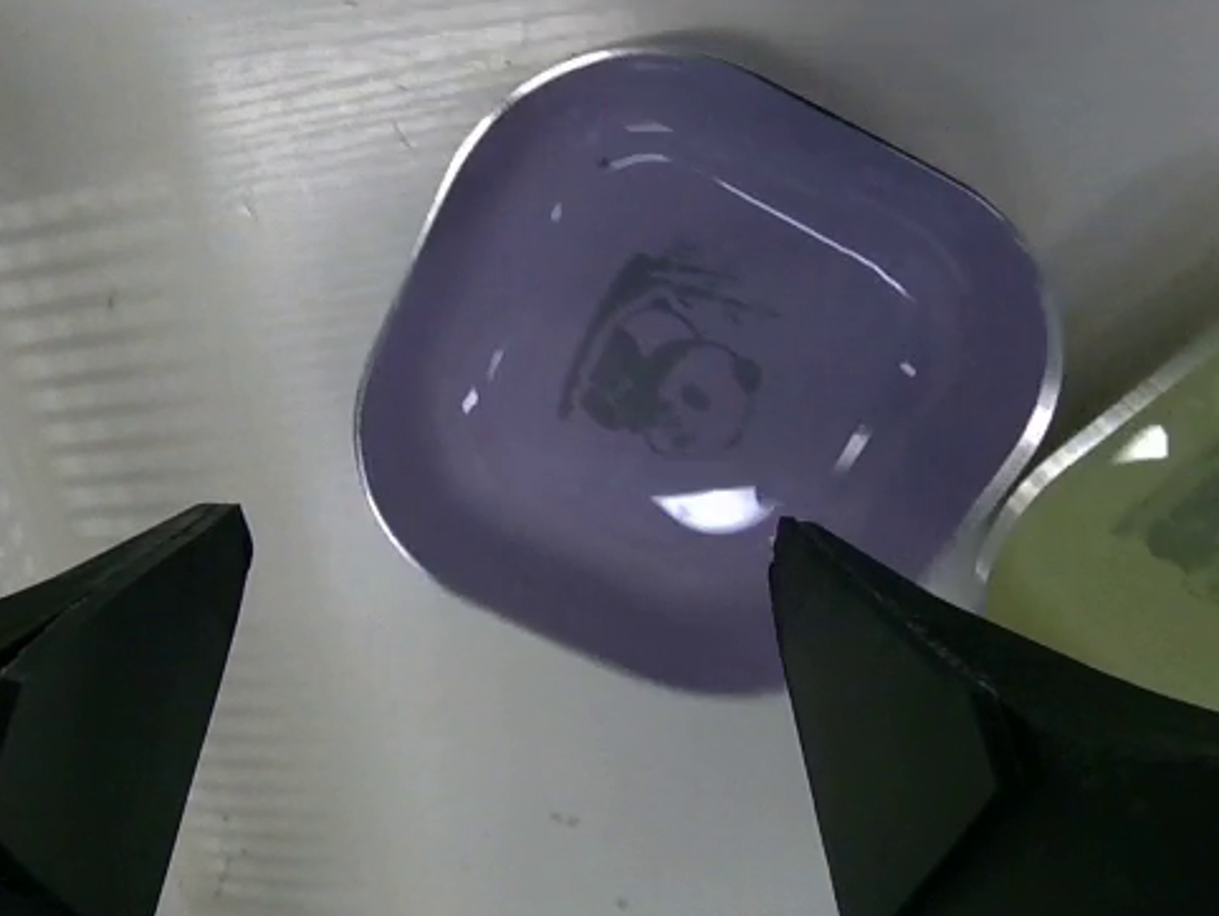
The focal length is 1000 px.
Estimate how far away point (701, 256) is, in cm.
24.7
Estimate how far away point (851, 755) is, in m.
0.109
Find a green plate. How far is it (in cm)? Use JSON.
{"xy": [1174, 552], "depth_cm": 26.3}
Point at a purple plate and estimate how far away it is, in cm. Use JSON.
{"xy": [696, 315], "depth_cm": 25.3}
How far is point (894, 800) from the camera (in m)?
0.096
